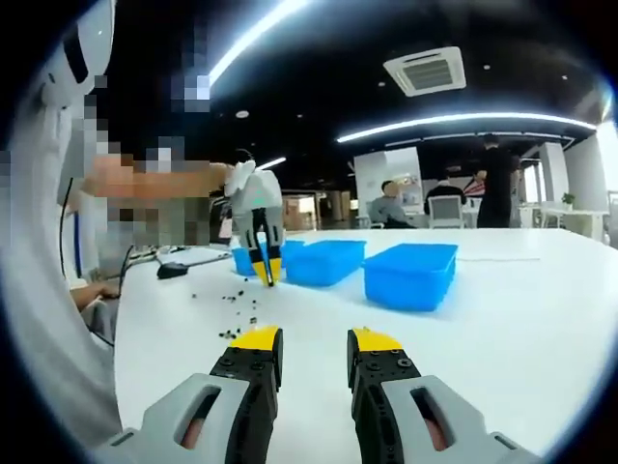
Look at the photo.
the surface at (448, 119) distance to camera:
263 centimetres
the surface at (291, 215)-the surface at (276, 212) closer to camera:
The surface at (276, 212)
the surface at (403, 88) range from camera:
196 centimetres
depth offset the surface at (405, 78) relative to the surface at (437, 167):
-219 centimetres
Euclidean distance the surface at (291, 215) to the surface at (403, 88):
341 centimetres
